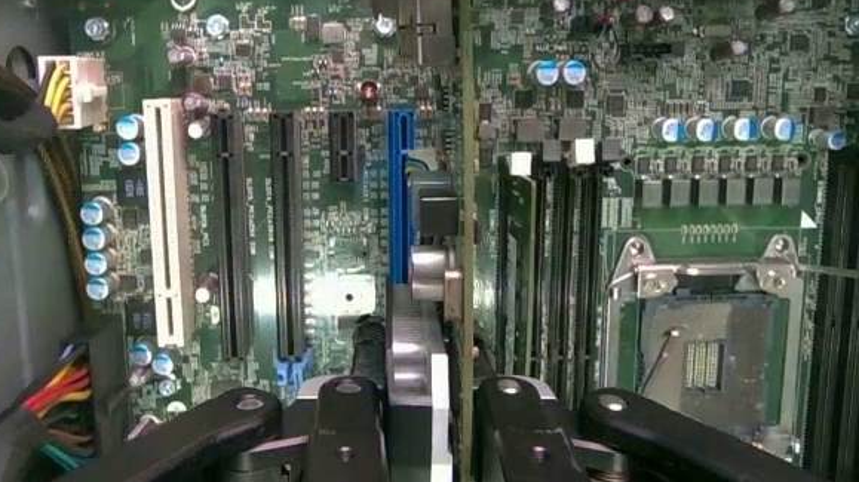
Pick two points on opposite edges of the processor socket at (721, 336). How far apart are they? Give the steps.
True size ≈ 8.0 cm
Opposite edges: (603, 320), (803, 348)
Size in the image = √((803 − 603)² + (348 − 320)²) = 202 px
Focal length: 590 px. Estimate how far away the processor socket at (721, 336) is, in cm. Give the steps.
Depth = focal length × true size ÷ size in the image = 590 × 8.0 ÷ 202 = 23.4 cm
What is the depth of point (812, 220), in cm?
21.8
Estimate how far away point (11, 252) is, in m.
0.181
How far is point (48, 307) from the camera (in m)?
0.198
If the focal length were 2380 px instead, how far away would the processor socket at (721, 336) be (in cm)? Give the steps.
Depth = focal length × true size ÷ size in the image = 2380 × 8.0 ÷ 202 = 94.3 cm
